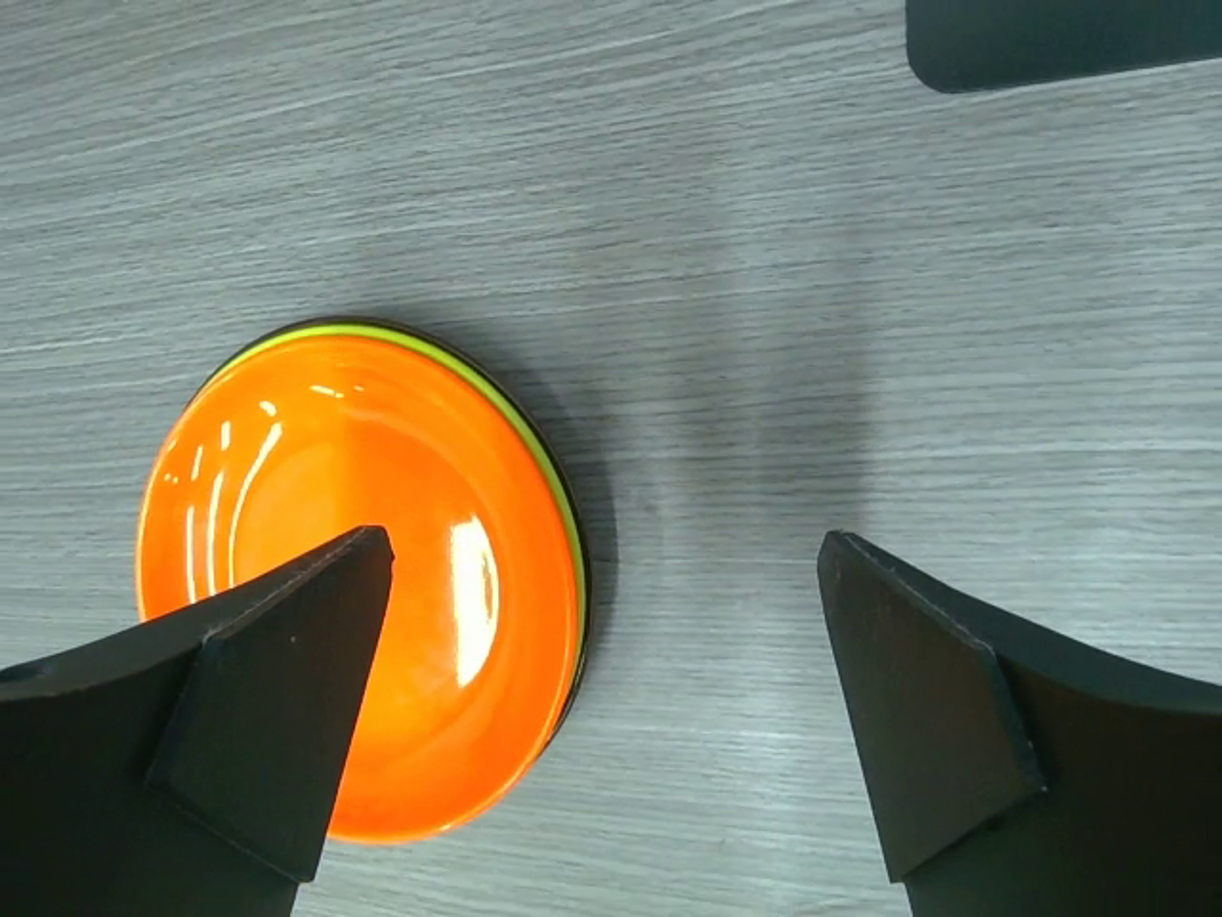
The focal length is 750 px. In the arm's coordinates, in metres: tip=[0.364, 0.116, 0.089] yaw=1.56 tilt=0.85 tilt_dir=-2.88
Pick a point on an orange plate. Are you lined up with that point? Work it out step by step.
Orange plate: at (424, 612)
Where the gripper would land if it went straight down: (677, 503)
Gap right in the picture ≈ -0.076 m
Gap up in the picture ≈ -0.035 m
Picture right, in the arm's axes = (cos(yaw), sin(yaw)) = (cos(1.56), sin(1.56)) = (0.011, 1.000)
Picture up, in the arm's axes = (-sin(yaw), cos(yaw)) = (-1.000, 0.011)
Move = gap right · picture right + gap up · picture up = -0.076 · (0.011, 1.000) + (-0.035) · (-1.000, 0.011) = (0.034, -0.076) m
Goal = tip + move = (0.364, 0.116) + (0.034, -0.076) = (0.398, 0.040) m
Distance to move = √(0.034² + (-0.076)²) = 0.083 m
Lined up (within 0.02 m)? 0.083 ≥ 0.02, so no
